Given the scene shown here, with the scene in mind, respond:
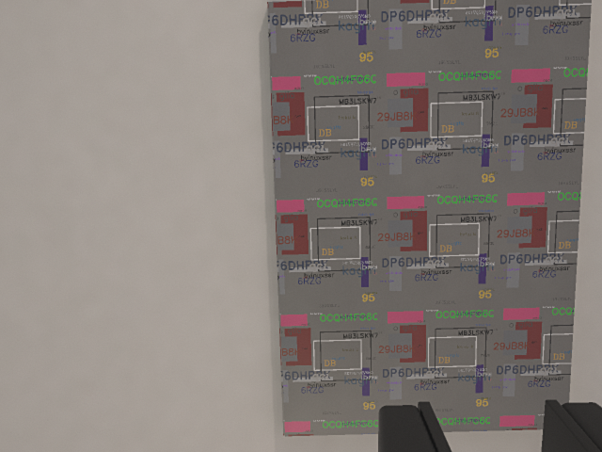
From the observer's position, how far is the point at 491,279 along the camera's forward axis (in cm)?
35.2

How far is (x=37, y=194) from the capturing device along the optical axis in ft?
1.149

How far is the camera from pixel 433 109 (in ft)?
1.095

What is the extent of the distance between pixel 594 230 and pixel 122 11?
282mm

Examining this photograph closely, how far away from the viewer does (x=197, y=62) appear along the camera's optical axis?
338 millimetres

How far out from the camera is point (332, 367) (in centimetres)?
36.1

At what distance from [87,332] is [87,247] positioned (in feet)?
0.166

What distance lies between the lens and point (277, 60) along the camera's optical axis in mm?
328

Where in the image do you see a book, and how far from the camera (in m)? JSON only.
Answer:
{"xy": [426, 207], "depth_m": 0.344}

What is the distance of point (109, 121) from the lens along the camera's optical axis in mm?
343

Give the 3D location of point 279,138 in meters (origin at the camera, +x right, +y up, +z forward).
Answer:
(-0.011, 0.046, 0.336)

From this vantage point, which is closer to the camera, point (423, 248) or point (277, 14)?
point (277, 14)

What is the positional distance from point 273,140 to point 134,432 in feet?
0.630

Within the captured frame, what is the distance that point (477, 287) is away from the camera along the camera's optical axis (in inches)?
13.88

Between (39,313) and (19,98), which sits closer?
(19,98)

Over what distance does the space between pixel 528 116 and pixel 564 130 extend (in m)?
0.021

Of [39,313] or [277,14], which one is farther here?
[39,313]

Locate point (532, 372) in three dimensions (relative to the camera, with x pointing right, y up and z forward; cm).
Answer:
(13.1, -8.3, 36.2)
